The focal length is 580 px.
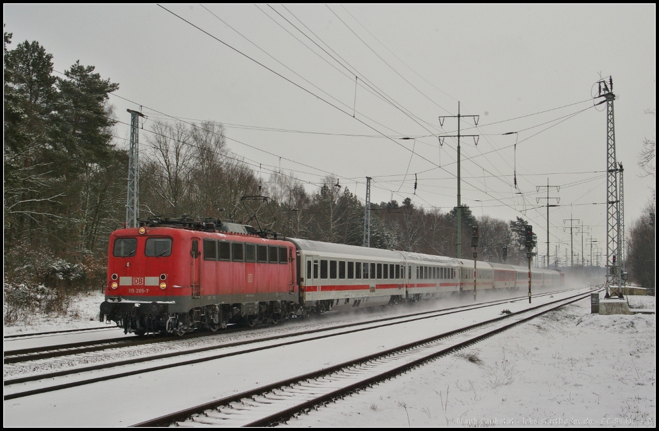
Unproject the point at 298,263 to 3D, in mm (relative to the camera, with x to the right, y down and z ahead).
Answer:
(-1215, 1880, 22406)

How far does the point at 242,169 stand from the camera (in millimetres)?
52219

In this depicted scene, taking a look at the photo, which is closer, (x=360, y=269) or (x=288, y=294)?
(x=288, y=294)

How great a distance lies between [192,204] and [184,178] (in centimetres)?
395

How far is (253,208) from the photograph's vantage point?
1957 inches

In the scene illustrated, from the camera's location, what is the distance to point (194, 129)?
4916 centimetres

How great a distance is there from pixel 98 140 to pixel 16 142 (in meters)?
12.9

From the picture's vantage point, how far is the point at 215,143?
50.4 metres

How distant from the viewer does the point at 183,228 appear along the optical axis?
16.3m

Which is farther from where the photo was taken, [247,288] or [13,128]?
[13,128]

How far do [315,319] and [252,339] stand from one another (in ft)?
28.5

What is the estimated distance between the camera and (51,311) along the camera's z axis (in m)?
22.1

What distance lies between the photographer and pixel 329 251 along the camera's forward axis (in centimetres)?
2473

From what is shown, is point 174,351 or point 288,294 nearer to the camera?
point 174,351

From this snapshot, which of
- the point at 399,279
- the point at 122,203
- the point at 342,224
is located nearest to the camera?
the point at 399,279

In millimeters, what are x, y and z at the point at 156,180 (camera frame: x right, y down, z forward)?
(-13775, -2807, 45969)

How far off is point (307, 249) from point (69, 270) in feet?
44.9

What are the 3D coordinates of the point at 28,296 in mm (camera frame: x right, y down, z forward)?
(-11285, 3053, 21656)

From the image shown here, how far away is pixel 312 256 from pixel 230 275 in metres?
5.91

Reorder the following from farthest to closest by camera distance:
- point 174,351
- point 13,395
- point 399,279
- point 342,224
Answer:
point 342,224, point 399,279, point 174,351, point 13,395

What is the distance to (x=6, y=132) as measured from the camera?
2434 centimetres

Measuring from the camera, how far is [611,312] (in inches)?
1096

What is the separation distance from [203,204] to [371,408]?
3636cm
